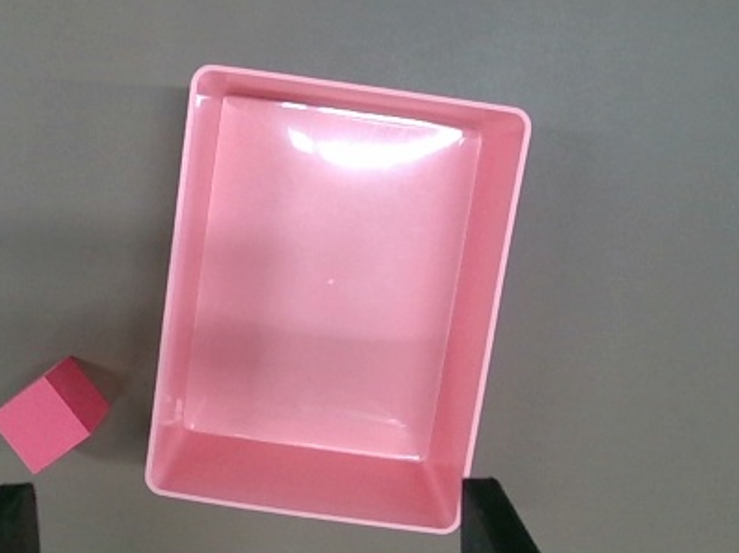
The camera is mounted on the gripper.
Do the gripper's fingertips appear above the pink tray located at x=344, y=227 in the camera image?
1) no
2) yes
1)

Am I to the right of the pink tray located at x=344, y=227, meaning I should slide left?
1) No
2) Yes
1)

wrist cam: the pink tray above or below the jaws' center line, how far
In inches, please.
0.5 inches up.

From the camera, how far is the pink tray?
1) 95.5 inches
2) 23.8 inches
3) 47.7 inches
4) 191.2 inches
2)

